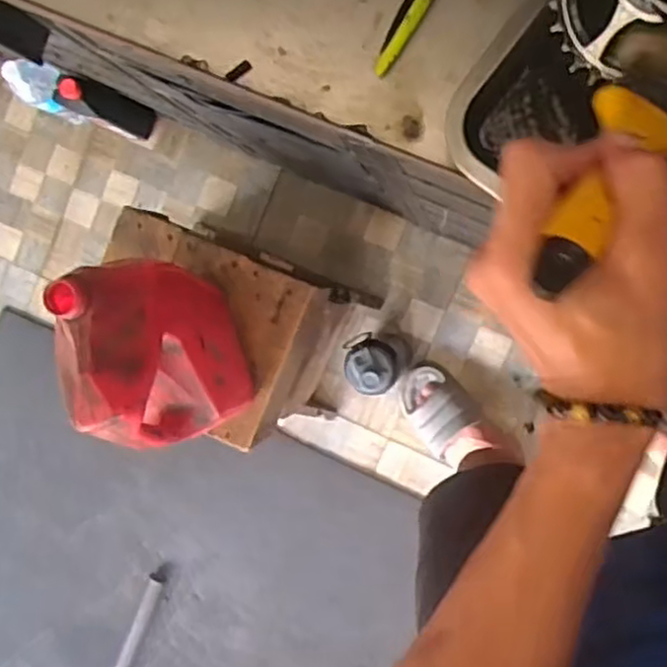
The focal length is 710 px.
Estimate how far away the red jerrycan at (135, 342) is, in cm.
84.2
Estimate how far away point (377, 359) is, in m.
1.174
